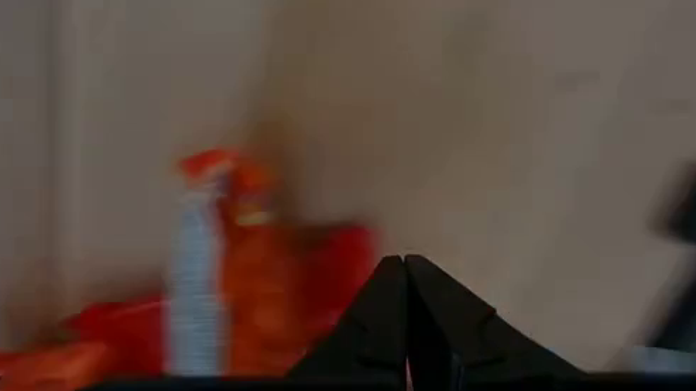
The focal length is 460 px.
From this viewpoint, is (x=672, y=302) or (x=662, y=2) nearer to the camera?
(x=662, y=2)

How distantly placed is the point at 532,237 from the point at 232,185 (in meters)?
0.090

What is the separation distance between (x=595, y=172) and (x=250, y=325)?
10.5 cm

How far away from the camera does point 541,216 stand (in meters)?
0.135

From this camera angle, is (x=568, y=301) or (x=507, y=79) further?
(x=568, y=301)

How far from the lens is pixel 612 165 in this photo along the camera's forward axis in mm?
130

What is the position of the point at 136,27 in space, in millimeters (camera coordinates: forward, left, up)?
(107, 49, 39)

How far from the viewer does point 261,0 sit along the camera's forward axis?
0.350ft

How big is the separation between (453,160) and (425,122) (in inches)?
0.55

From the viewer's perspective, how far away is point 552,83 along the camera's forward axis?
0.119 meters

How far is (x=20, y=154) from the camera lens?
0.117 metres

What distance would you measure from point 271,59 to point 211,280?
5.5 cm

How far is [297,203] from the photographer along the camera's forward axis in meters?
0.128

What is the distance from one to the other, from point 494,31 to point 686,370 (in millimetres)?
142

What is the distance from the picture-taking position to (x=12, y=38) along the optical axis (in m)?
0.106

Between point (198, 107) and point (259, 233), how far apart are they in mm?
35

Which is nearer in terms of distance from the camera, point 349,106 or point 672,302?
point 349,106

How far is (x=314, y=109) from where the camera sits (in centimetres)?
11.8

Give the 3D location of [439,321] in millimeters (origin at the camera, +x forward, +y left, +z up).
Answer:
(71, -14, -20)

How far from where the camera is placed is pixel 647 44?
11.7 centimetres

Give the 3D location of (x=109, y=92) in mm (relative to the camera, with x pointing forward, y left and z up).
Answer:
(112, 59, 25)
